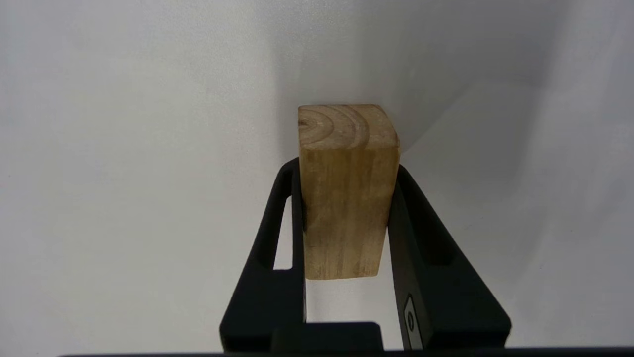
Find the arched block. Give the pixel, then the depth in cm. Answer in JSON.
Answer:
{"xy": [347, 199], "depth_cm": 9.1}

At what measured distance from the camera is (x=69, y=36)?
117mm

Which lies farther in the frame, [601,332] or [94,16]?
[601,332]

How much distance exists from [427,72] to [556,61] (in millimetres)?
38

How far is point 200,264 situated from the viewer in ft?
0.590

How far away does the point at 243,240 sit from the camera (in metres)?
0.163

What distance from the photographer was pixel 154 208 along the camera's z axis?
0.526ft

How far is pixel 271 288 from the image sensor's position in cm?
6.6

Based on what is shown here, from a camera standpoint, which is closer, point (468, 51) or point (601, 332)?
point (468, 51)

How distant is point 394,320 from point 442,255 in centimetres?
12.2

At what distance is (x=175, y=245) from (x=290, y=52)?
4.87 inches

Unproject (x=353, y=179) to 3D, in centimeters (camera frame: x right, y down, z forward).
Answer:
(0.9, -0.1, 8.7)

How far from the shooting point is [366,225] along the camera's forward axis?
9.7 cm

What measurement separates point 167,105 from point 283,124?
0.047m

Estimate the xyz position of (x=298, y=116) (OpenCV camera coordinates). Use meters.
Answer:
(-0.008, -0.023, 0.109)

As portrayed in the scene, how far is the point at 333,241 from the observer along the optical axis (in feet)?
0.327

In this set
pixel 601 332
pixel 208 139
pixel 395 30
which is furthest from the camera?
pixel 601 332

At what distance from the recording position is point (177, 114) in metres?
0.128
